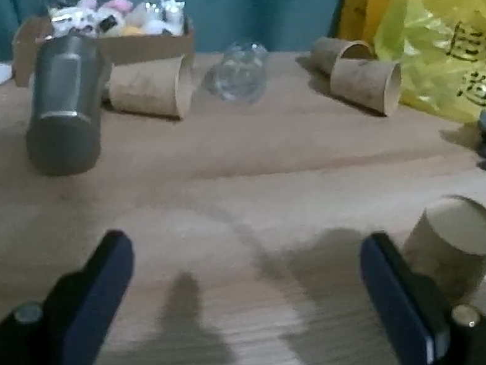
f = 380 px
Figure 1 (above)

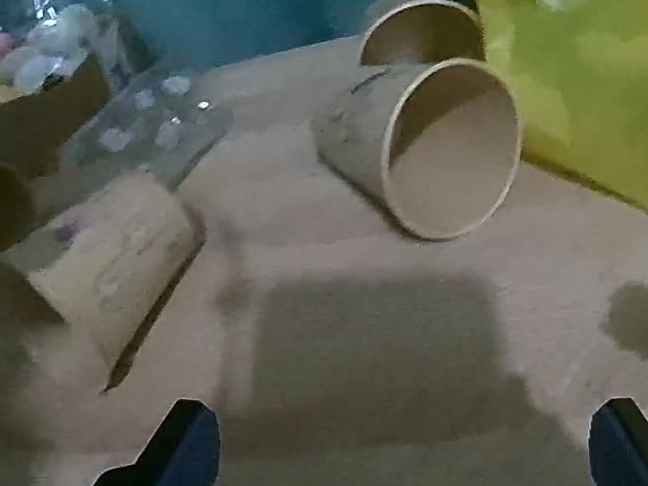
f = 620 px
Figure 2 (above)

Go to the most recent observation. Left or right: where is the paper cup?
right
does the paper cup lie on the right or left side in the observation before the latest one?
right
